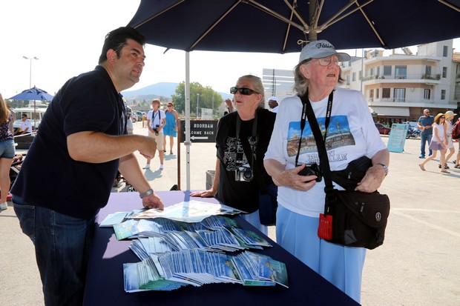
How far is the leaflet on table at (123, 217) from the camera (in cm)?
210.4
